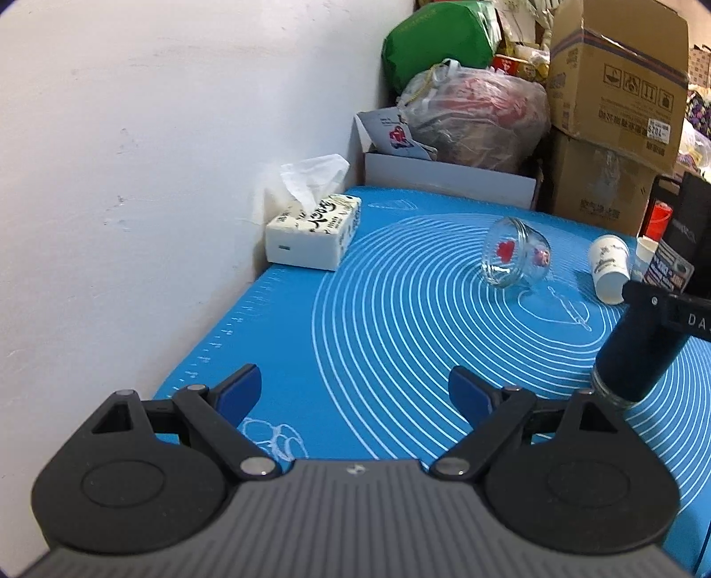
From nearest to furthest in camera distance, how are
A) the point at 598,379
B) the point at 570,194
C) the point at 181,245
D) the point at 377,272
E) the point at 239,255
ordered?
1. the point at 598,379
2. the point at 181,245
3. the point at 239,255
4. the point at 377,272
5. the point at 570,194

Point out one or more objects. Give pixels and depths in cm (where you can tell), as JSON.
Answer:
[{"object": "blue mat", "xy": [311, 320], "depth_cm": 32.0}, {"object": "clear glass jar", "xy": [516, 258]}, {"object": "white paper cup", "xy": [609, 267], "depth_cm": 33.0}, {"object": "tissue box", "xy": [313, 231], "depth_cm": 36.9}]

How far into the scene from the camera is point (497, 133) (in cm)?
60.7

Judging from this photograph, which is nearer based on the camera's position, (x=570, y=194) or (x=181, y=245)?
(x=181, y=245)

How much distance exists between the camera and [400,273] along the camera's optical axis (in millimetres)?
393

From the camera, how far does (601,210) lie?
1.962 ft

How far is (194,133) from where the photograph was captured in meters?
0.25

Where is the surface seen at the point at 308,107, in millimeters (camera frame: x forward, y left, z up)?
(441, 76, 273)

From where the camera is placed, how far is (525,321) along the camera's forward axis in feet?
1.05

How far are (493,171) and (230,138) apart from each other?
50.8cm

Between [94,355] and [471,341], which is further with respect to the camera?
[471,341]

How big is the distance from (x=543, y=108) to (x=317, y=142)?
0.55 metres

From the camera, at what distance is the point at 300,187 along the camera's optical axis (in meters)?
0.39

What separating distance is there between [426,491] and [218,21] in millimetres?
375

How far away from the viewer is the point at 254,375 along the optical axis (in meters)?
0.13

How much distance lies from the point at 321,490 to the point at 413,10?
57.51 inches

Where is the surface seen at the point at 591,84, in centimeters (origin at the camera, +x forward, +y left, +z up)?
(41.2, -43.2, 38.1)

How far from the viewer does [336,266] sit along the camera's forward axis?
0.39 m
